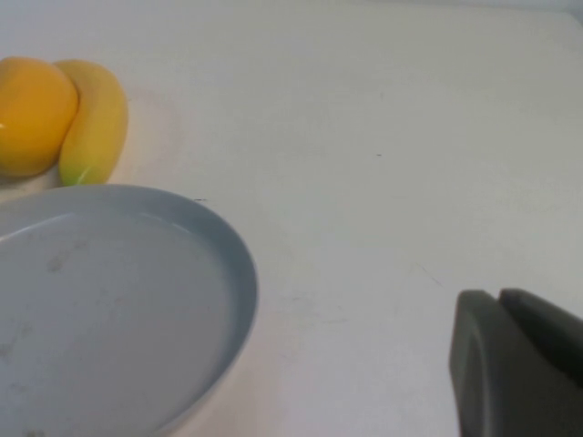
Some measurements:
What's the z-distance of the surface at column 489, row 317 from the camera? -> About 10.1 centimeters.
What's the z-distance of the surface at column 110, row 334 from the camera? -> About 30.1 centimeters.
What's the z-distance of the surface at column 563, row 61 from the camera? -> About 62.6 centimeters.
